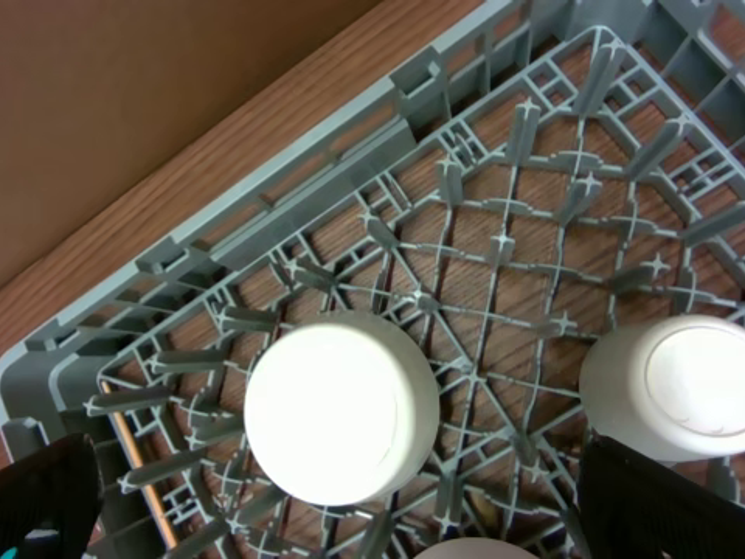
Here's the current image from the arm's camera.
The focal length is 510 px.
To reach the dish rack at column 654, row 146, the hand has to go right.
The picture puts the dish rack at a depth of 281 mm.
